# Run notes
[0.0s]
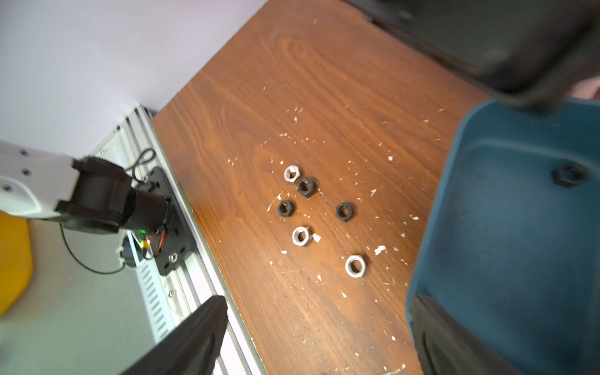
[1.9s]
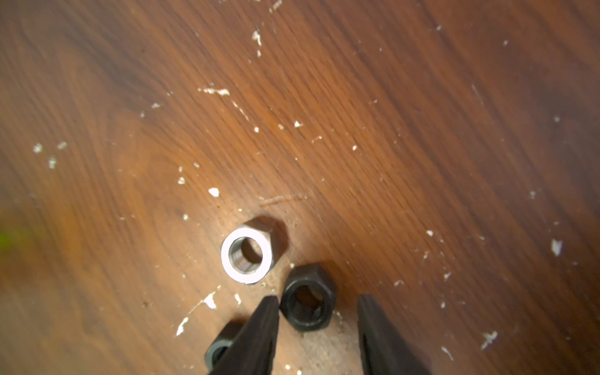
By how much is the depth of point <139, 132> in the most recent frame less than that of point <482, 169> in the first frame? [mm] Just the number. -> 130
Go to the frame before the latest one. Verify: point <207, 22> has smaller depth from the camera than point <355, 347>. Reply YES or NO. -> NO
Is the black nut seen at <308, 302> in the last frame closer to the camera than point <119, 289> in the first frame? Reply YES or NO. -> YES
